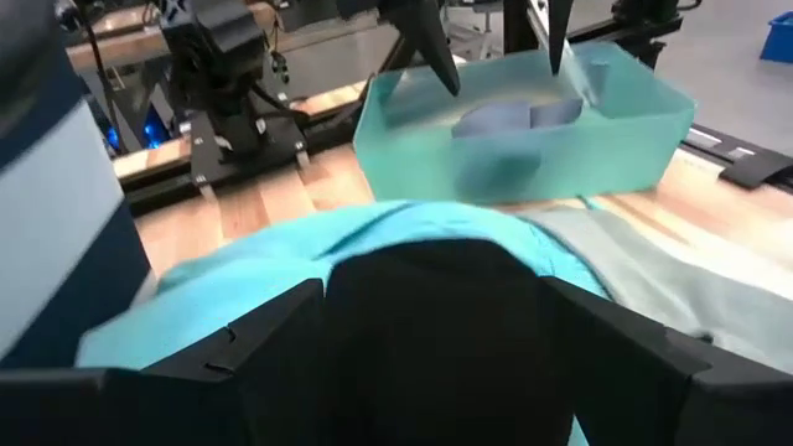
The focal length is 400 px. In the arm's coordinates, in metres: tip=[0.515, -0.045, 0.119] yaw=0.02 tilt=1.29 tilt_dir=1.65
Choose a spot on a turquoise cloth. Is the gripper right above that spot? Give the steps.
Turquoise cloth: at (218, 285)
Going straight down, the gripper lands at: (463, 436)
Gap right in the picture ~ -0.102 m
Gap up in the picture ~ 0.055 m
Picture right, in the arm's axes = (cos(yaw), sin(yaw)) = (cos(0.02), sin(0.02)) = (1.000, 0.020)
Picture up, in the arm's axes = (-sin(yaw), cos(yaw)) = (-0.020, 1.000)
Move = gap right * picture right + gap up * picture up = -0.102 * (1.000, 0.020) + 0.055 * (-0.020, 1.000) = (-0.103, 0.053) m
New position = tip + move = (0.515, -0.045) + (-0.103, 0.053) = (0.412, 0.008) m
Distance to move = sqrt((-0.103)**2 + 0.053**2) = 0.116 m
Lined up (within 0.02 m)? 0.116 >= 0.02, so no
